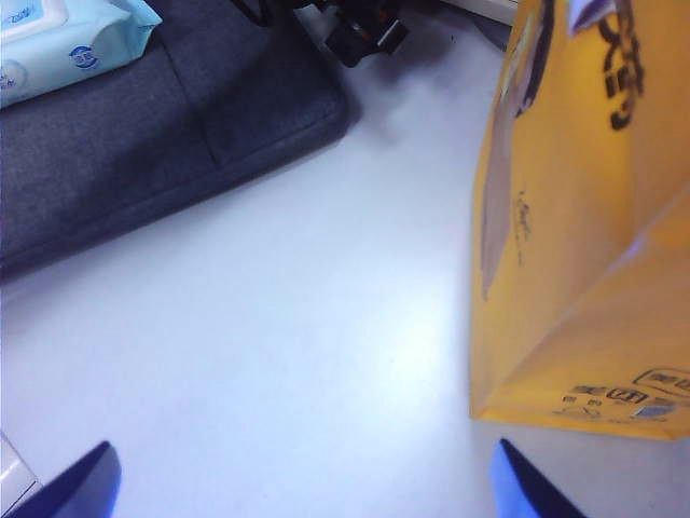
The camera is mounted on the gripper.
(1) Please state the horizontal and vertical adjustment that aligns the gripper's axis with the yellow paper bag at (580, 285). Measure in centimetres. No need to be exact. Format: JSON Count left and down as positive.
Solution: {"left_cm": -5, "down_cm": -3}
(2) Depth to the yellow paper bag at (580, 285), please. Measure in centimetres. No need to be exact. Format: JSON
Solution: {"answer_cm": 9}
